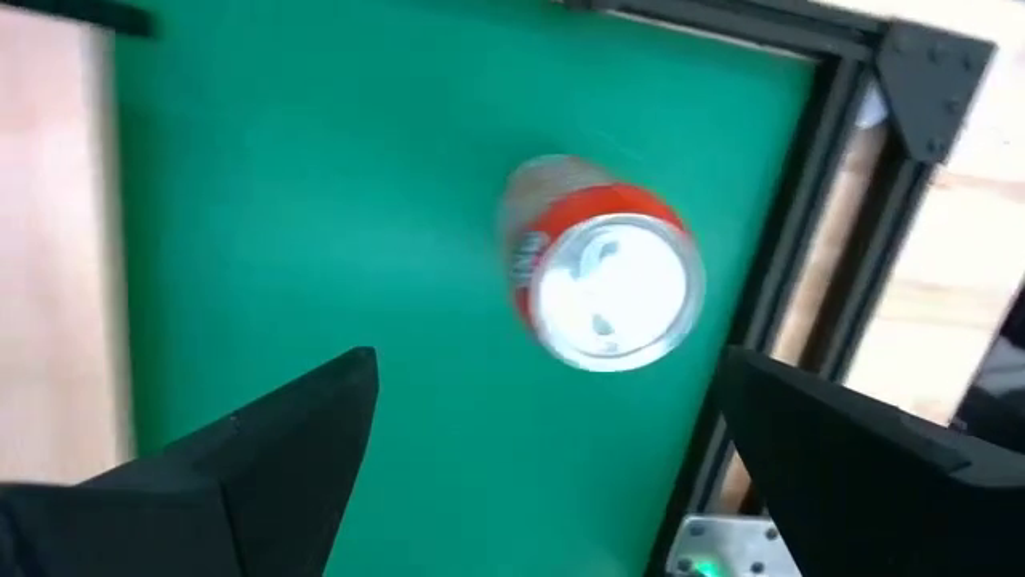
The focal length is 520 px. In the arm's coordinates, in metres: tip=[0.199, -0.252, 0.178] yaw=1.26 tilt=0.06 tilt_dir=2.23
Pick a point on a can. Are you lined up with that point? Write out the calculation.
Can: at (601, 287)
Spot straight below the gripper: (535, 286)
Offset right in the image ≈ 0.021 m
Offset up in the image ≈ -0.002 m
Image right, in the arm's axes = (cos(yaw), sin(yaw)) = (cos(1.26), sin(1.26)) = (0.306, 0.952)
Image up, in the arm's axes = (-sin(yaw), cos(yaw)) = (-0.952, 0.306)
Move = offset right · image right + offset up · image up = 0.021 · (0.306, 0.952) + (-0.002) · (-0.952, 0.306) = (0.008, 0.019) m
Target = tip + move = (0.199, -0.252) + (0.008, 0.019) = (0.207, -0.233) m
Distance to move = √(0.008² + 0.019²) = 0.021 m
Lined up (within 0.02 m)? 0.021 ≥ 0.02, so no
